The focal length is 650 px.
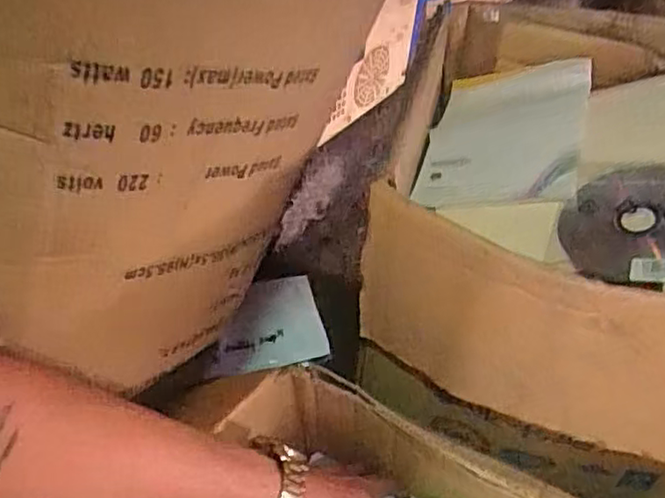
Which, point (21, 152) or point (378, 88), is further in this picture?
point (378, 88)

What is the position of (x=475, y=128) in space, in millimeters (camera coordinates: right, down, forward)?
(139, -118, 636)

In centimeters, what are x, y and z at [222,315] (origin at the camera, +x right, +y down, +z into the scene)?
(-10.5, 6.3, 62.2)

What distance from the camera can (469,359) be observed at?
494 millimetres

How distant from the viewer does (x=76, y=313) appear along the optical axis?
0.480m

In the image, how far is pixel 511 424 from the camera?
22.24 inches

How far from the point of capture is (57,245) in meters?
0.428

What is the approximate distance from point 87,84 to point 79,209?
0.094 m

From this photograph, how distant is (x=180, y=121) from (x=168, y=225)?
9.4 cm

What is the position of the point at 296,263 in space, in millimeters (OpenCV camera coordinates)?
(-55, 22, 981)

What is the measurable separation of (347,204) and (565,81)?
490mm

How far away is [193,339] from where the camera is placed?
1.978ft

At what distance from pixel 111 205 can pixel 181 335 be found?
190 millimetres

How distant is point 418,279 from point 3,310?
0.293 m

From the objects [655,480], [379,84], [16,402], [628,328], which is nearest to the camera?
[16,402]

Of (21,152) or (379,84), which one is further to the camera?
(379,84)

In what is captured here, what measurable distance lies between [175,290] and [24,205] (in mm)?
158

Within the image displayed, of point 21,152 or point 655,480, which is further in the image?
point 655,480

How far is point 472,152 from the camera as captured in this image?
609mm

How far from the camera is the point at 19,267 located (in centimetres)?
42.9

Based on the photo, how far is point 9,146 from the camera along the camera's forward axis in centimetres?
36.5

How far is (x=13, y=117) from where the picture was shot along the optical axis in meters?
0.352

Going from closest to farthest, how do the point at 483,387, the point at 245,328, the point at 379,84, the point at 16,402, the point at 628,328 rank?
1. the point at 16,402
2. the point at 628,328
3. the point at 483,387
4. the point at 245,328
5. the point at 379,84
